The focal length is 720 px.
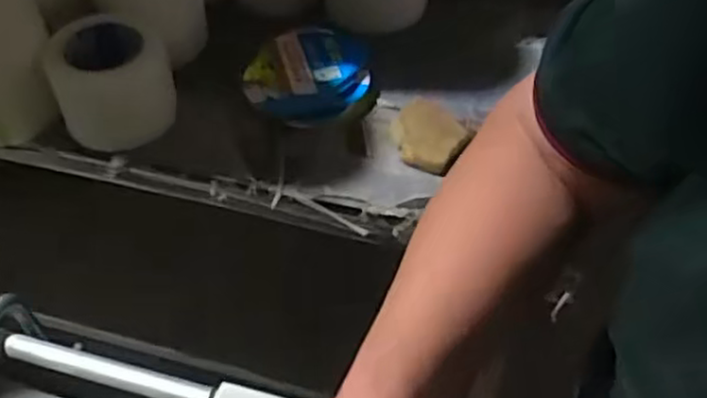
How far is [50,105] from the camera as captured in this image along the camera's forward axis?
29.90 inches

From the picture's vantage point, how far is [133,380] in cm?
50.7

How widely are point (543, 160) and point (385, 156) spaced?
396mm

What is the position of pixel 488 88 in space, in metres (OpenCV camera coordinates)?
(0.157, -0.131, 0.860)

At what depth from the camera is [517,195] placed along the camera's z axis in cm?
38.5

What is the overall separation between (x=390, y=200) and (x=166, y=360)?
68.7 cm

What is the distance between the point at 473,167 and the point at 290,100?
431 millimetres

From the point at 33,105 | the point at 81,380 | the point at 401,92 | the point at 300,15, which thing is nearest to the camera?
the point at 81,380

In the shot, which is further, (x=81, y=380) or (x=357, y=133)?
(x=357, y=133)

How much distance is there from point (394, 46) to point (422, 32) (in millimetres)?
42

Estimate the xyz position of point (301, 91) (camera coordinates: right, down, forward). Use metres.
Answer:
(-0.058, -0.121, 0.801)

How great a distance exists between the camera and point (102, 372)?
1.671 ft

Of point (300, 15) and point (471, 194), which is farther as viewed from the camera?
point (300, 15)

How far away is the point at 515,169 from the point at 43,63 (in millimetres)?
540

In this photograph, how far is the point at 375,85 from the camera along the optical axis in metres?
0.825

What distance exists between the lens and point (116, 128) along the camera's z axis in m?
0.771

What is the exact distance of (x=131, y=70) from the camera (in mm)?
718

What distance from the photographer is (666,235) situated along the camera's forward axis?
0.306 meters

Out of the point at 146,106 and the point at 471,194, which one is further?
the point at 146,106

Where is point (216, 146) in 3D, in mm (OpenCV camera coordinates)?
(-151, -59, 786)

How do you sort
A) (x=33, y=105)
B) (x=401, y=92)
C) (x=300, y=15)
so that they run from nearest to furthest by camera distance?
1. (x=33, y=105)
2. (x=401, y=92)
3. (x=300, y=15)

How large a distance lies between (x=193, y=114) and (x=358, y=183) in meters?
0.209

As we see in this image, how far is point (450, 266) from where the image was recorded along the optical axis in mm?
374
